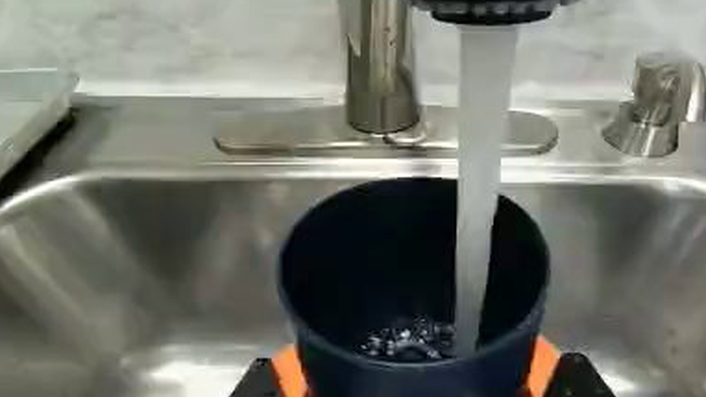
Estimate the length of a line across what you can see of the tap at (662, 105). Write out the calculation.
Physical size ≈ 7.1 cm
Edges: (639, 155), (687, 55)
Size in pixels = √((687 − 639)² + (155 − 55)²) = 111 px
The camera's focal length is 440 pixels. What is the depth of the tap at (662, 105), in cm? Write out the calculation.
Depth = focal length × physical size ÷ size in pixels = 440 × 7.1 ÷ 111 = 28.1 cm
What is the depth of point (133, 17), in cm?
35.7
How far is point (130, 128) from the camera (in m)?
0.354
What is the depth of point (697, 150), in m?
0.328
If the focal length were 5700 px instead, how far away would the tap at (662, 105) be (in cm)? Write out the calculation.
Depth = focal length × physical size ÷ size in pixels = 5700 × 7.1 ÷ 111 = 364.6 cm
